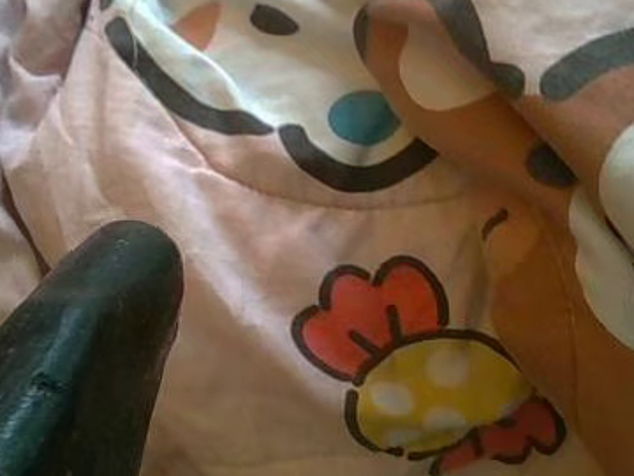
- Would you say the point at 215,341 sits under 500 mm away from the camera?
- yep
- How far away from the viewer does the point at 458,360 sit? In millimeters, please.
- roughly 242 mm
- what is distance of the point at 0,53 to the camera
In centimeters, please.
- roughly 28.6 cm
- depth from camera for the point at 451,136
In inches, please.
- roughly 8.3 in
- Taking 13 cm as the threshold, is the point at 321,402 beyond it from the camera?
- yep
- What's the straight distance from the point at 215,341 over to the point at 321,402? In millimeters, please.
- roughly 43 mm
